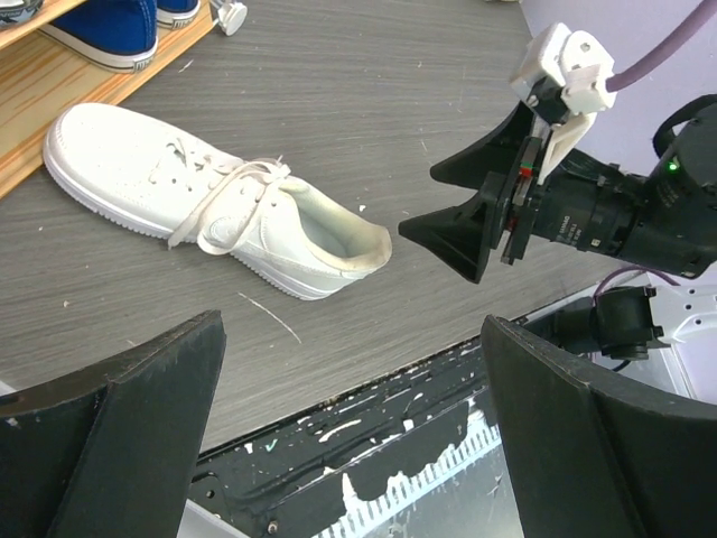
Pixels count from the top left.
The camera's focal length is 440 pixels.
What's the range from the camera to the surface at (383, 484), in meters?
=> 0.447
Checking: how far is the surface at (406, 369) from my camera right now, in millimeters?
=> 503
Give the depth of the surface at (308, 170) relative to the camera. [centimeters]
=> 49.9
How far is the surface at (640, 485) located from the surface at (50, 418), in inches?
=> 3.5
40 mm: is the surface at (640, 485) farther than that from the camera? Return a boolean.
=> true
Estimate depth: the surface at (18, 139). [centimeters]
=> 34.7
